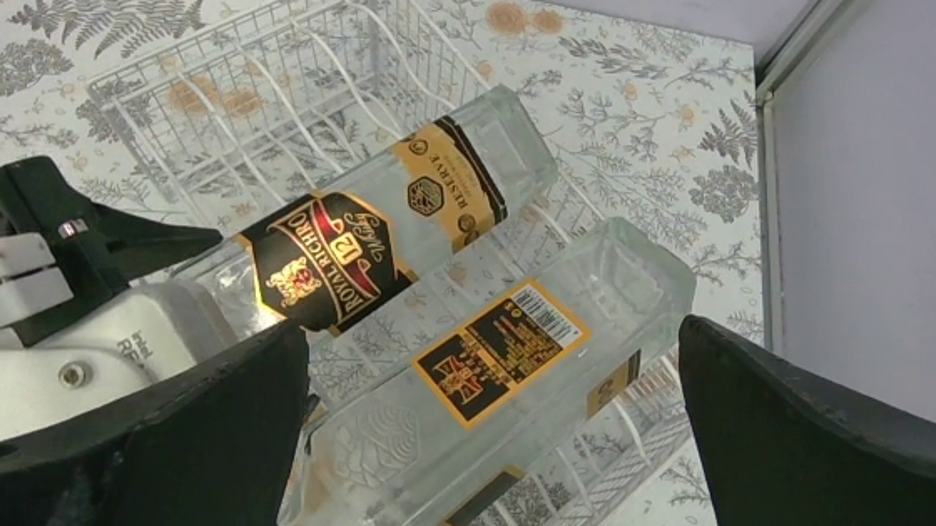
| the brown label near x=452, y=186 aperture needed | 44 millimetres |
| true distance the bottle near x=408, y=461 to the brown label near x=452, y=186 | 132 millimetres |
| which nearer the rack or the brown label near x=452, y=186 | The brown label |
